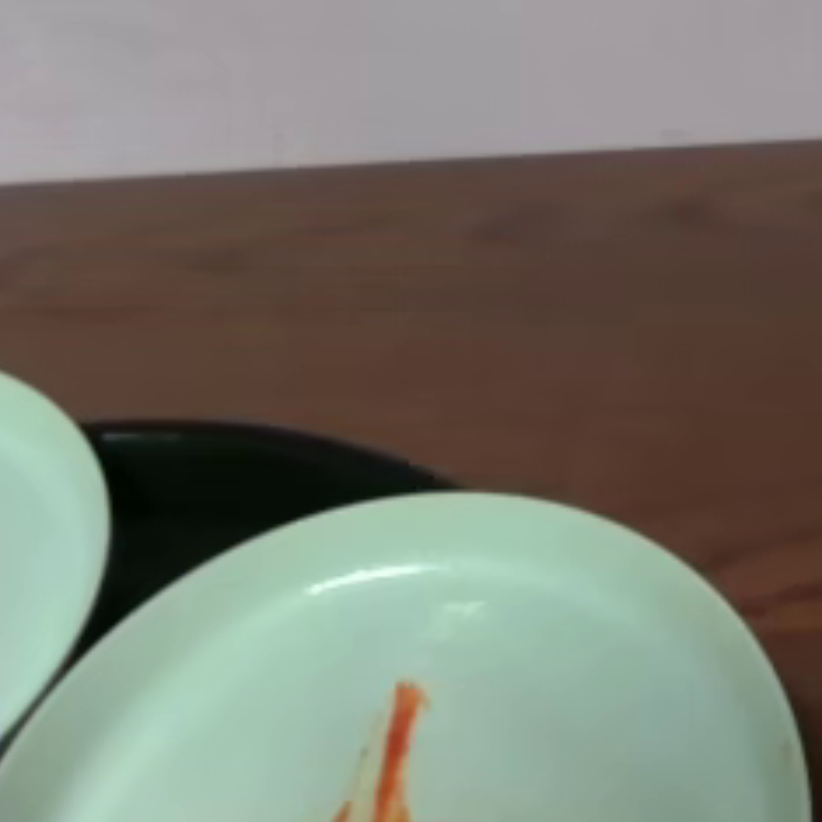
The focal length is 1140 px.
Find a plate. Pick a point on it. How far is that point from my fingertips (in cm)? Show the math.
Where the fingertips would meet: at (508, 723), depth ~ 9.5 cm
Plate: at (424, 732), depth ~ 28.6 cm
Ahead = object depth - fingertip depth = 28.6 - 9.5 = 19.1 cm
Right of the fingertips ~ -2.2 cm
Down from the fingertips ~ 7.3 cm
Distance = sqrt(ahead**2 + right**2 + down**2) = sqrt(19.1**2 + (-2.2)**2 + 7.3**2) = 20.6 cm
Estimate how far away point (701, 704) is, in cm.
27.1
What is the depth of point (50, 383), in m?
0.45
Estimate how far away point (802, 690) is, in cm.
30.7
